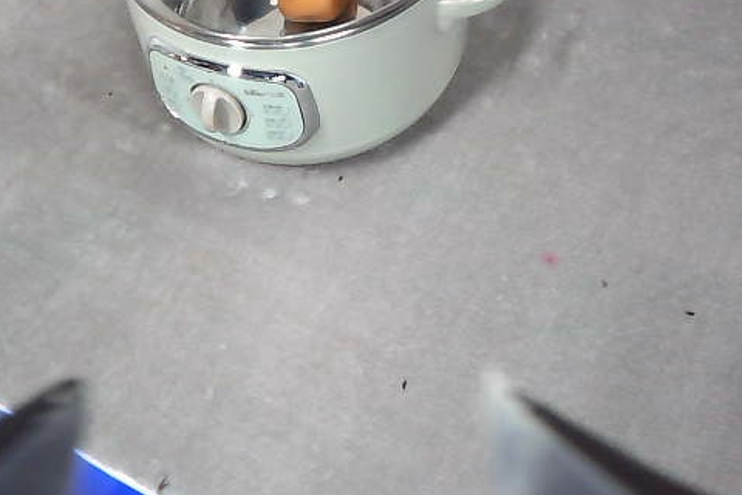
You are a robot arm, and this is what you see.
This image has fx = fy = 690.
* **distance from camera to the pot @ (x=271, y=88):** 42.8 cm
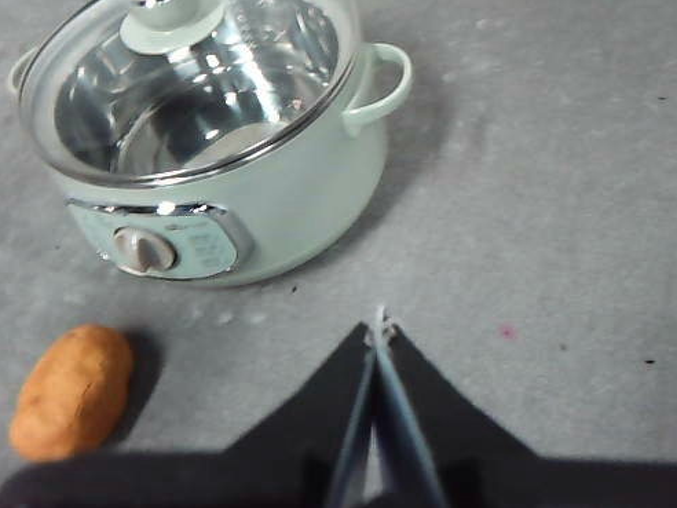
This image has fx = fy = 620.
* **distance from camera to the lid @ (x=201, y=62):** 50.3 cm
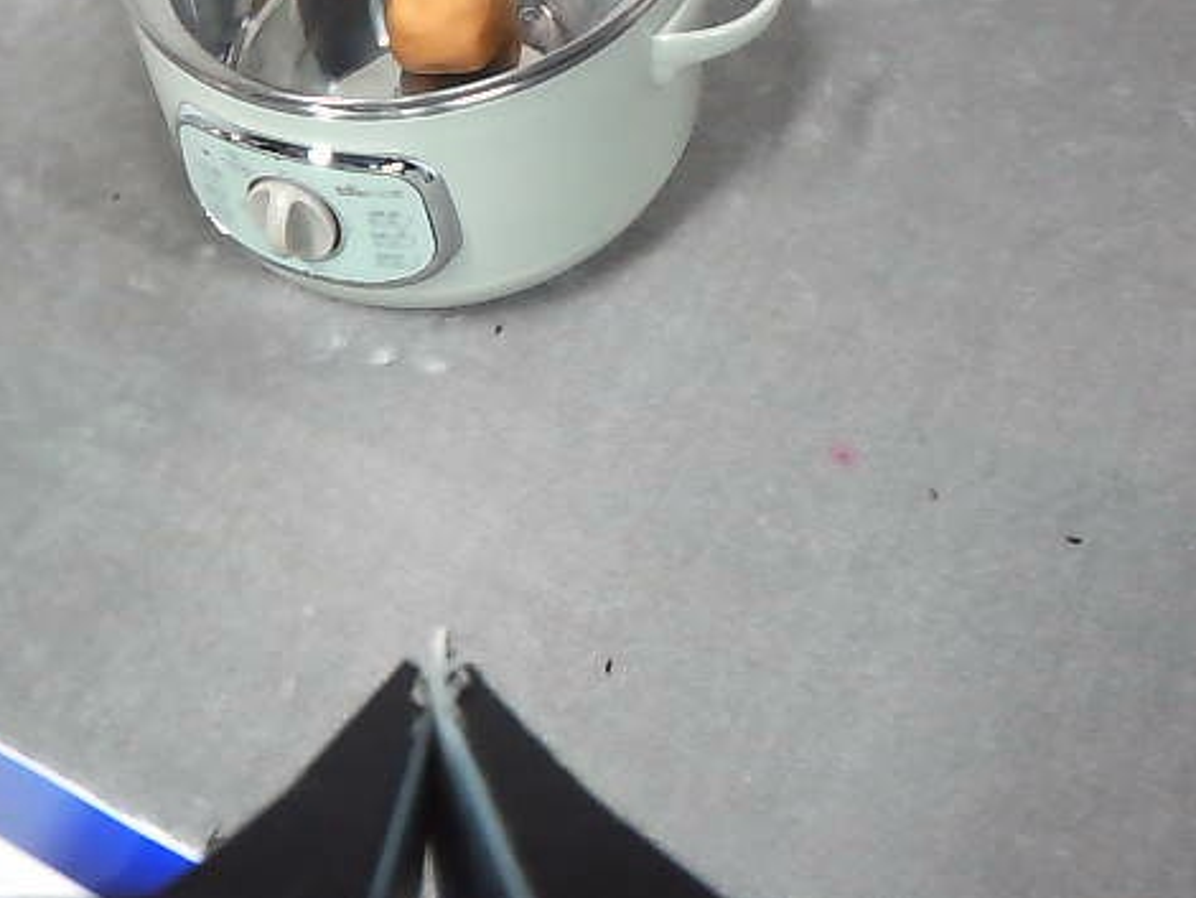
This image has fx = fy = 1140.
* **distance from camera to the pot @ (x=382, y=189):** 43.1 cm
